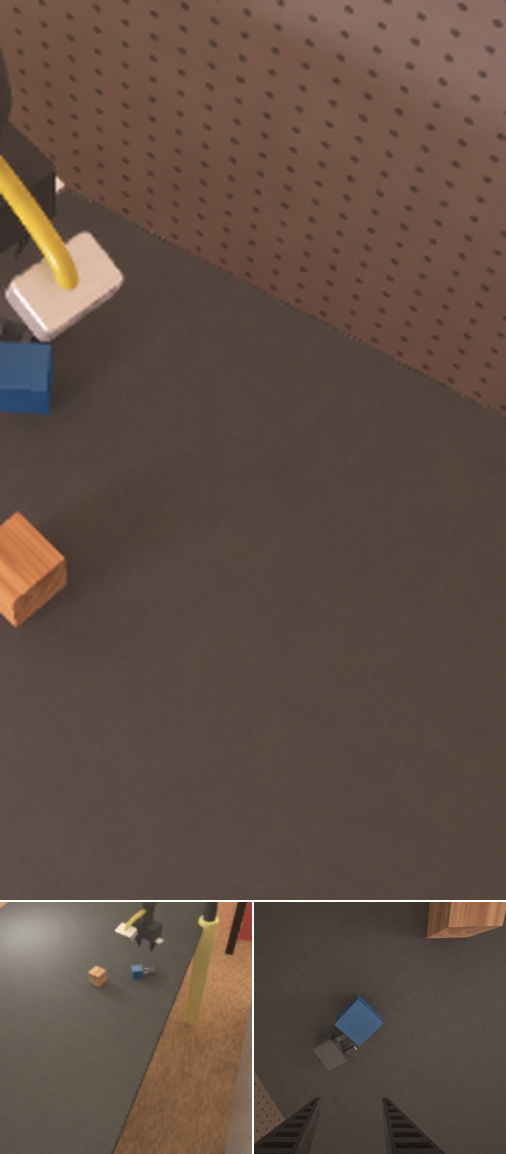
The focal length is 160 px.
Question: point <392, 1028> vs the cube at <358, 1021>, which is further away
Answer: point <392, 1028>

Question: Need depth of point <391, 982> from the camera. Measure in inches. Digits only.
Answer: 7.8

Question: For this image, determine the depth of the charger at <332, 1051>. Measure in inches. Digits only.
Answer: 7.7

